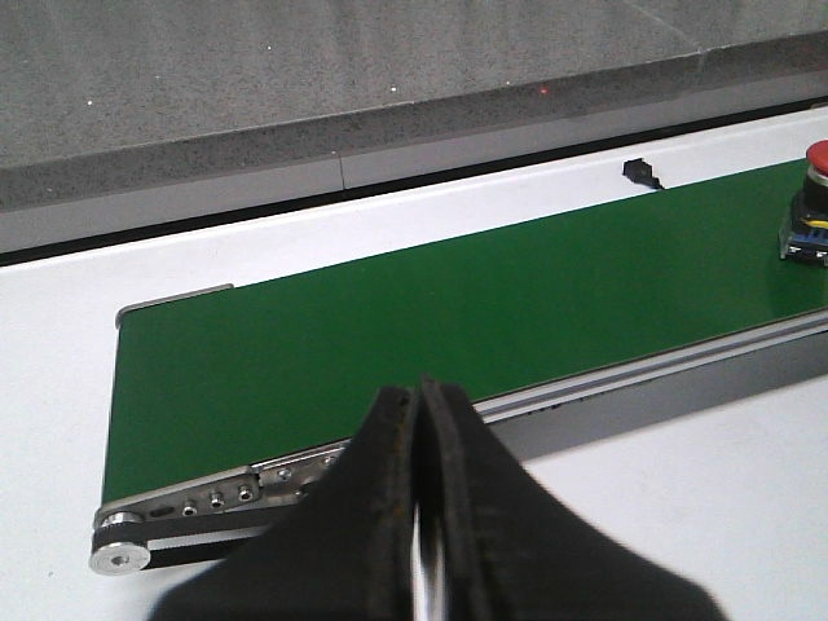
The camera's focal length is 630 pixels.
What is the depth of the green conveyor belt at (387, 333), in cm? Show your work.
True size ≈ 45.2 cm
Edges: (112, 408), (777, 229)
Size in pixels = √((777 - 112)² + (408 - 229)²) = 689 px
Depth = focal length × true size / size in pixels = 630 × 45.2 / 689 = 41.3 cm
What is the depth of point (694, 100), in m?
0.685
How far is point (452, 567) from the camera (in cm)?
7.0
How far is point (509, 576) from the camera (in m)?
0.062
